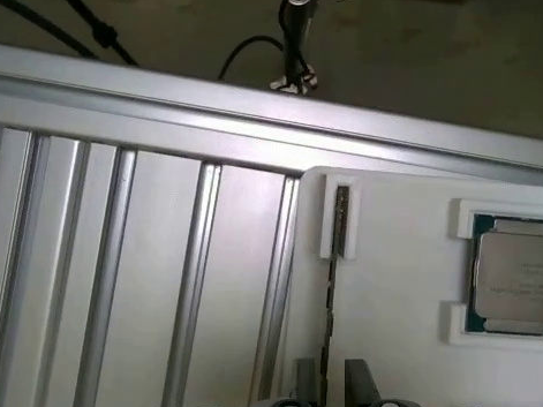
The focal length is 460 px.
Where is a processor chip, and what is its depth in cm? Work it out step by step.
Location: (520, 281)
Edge pixels: (515, 334), (524, 219)
Span in the image = √((524 − 515)² + (334 − 219)²) = 115 px
Real span ≈ 5.1 cm
Distance = focal length × real span ÷ span in the image = 460 × 5.1 ÷ 115 = 20.4 cm
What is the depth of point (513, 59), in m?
1.104
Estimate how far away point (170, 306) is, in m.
0.211
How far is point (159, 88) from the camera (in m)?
0.212
